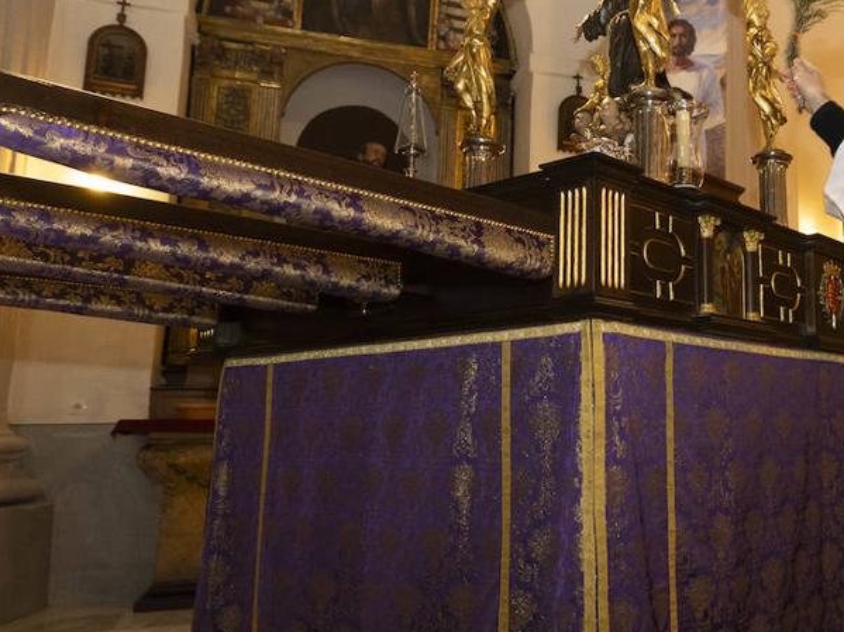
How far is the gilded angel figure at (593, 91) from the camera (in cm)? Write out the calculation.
Edges: (597, 50), (577, 123)
True size ≈ 24.2 cm
Apparent size = √((597 - 577)² + (123 - 50)²) = 76 px
Focal length ≈ 790 px
Distance = focal length · true size / apparent size = 790 · 24.2 / 76 = 251.6 cm
